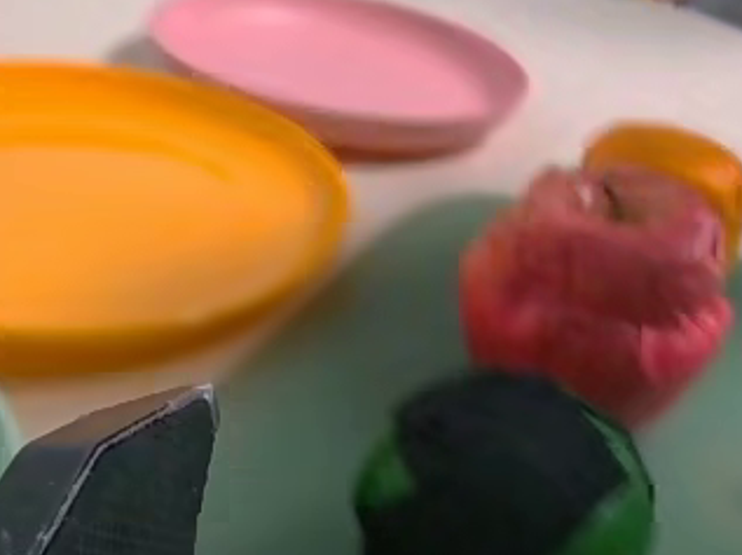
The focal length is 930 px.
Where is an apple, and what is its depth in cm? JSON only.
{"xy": [591, 289], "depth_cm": 23.7}
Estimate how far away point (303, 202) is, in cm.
35.2
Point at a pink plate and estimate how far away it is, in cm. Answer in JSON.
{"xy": [385, 78], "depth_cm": 50.4}
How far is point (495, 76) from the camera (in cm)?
50.5
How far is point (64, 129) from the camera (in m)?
0.368
